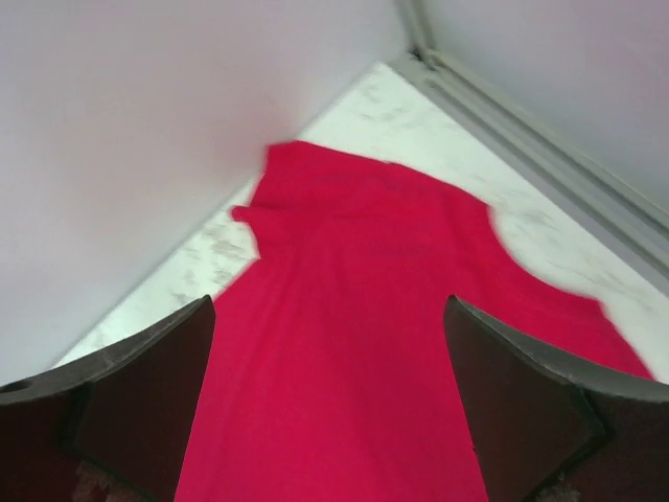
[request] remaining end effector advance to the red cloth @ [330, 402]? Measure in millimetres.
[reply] That'd be 85 millimeters.
